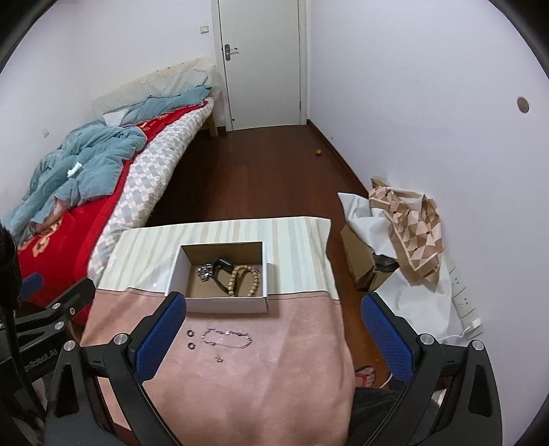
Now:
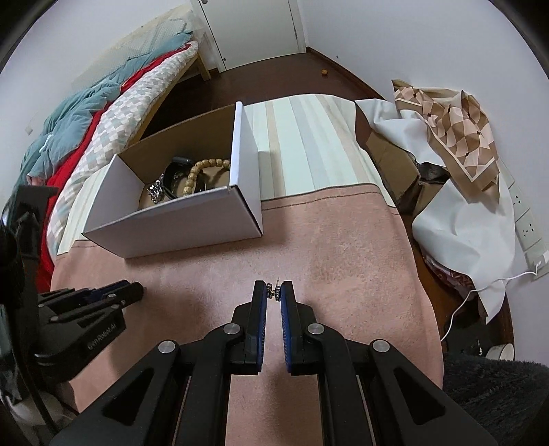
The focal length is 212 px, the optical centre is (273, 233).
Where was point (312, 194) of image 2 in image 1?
[293, 294]
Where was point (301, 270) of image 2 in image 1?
[283, 330]
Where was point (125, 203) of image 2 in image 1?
[182, 277]
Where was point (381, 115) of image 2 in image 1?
[355, 211]
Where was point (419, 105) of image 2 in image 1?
[388, 203]
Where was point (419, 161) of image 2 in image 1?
[377, 253]
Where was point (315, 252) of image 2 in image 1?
[291, 323]
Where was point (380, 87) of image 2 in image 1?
[362, 176]
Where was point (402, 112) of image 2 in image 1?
[373, 209]
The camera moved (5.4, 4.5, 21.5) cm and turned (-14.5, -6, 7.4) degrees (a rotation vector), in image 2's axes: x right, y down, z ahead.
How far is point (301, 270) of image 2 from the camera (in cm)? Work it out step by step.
In image 1: (283, 330)
Lens distortion: too large to triangulate
Depth ≈ 16.7 cm
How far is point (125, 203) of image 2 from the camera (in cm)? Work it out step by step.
In image 1: (182, 277)
Lens distortion: too large to triangulate
Depth ≈ 22.1 cm
